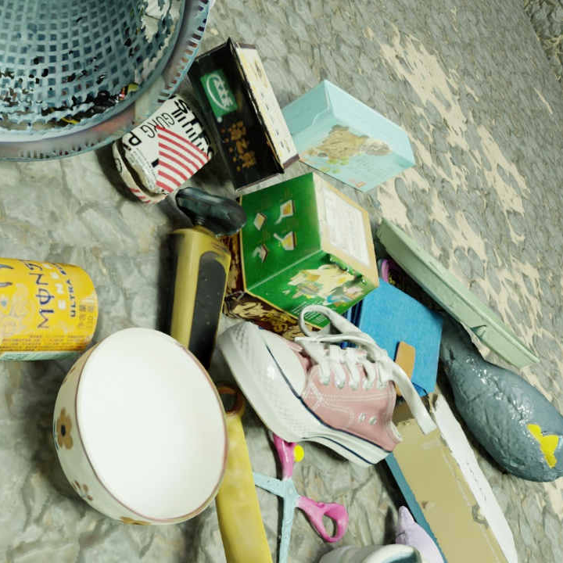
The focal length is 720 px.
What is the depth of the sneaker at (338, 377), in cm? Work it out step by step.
Edge pixels: (300, 310), (386, 457)
Actual size parallel to the image plane ≈ 13.0 cm
Apparent size = √((386 − 300)² + (457 − 310)²) = 170 px
Depth = focal length × actual size / apparent size = 720 × 13.0 / 170 = 55.1 cm
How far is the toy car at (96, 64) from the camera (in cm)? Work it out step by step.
Edge pixels: (96, 0), (96, 123)
Actual size parallel to the image plane ≈ 9.5 cm
Apparent size = 123 − 0 = 123 px
Depth = focal length × actual size / apparent size = 720 × 9.5 / 123 = 55.6 cm
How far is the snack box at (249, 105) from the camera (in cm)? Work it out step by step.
Edge pixels: (214, 48), (268, 179)
Actual size parallel to the image plane ≈ 12.0 cm
Apparent size = √((268 − 214)² + (179 − 48)²) = 142 px
Depth = focal length × actual size / apparent size = 720 × 12.0 / 142 = 60.8 cm
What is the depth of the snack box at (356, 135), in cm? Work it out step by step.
Edge pixels: (289, 103), (398, 174)
Actual size parallel to the image plane ≈ 14.7 cm
Apparent size = √((398 − 289)² + (174 − 103)²) = 130 px
Depth = focal length × actual size / apparent size = 720 × 14.7 / 130 = 81.4 cm
